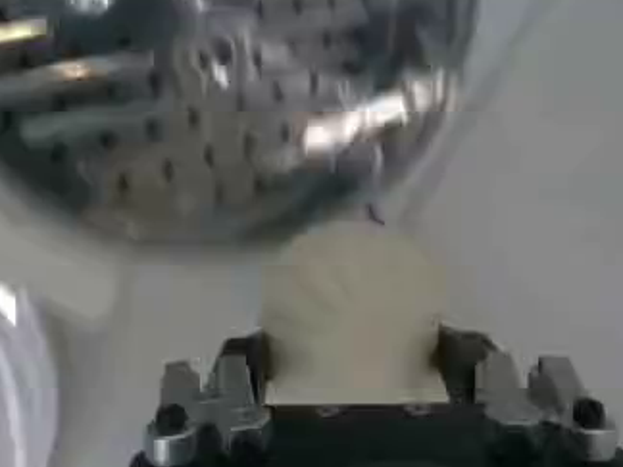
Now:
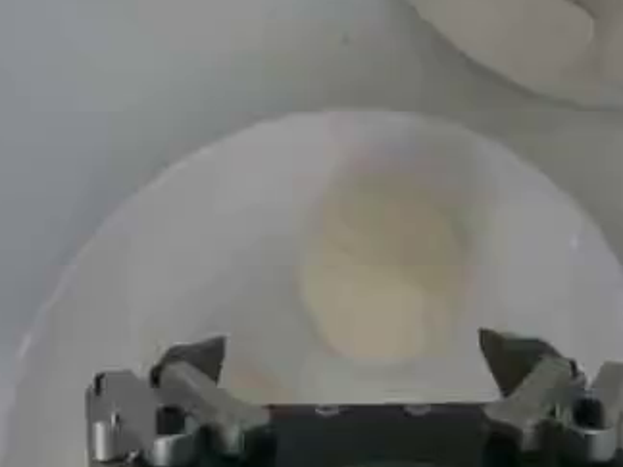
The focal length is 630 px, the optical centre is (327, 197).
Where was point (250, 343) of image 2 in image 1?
out of view
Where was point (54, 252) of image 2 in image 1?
out of view
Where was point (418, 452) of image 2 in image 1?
on the gripper
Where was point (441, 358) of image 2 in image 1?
out of view
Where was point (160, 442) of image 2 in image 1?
on the gripper
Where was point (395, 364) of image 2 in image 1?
out of view
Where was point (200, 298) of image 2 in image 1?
out of view
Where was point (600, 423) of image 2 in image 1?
on the gripper
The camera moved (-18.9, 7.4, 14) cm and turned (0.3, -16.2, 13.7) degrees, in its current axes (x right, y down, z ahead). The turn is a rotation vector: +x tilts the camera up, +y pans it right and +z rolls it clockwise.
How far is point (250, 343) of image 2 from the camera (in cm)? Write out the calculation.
Match in image 1: out of view, so can't triangulate
Depth by eye: about 28.6 cm
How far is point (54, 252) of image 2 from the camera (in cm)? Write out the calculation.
Match in image 1: out of view, so can't triangulate
Depth by eye: about 27.6 cm
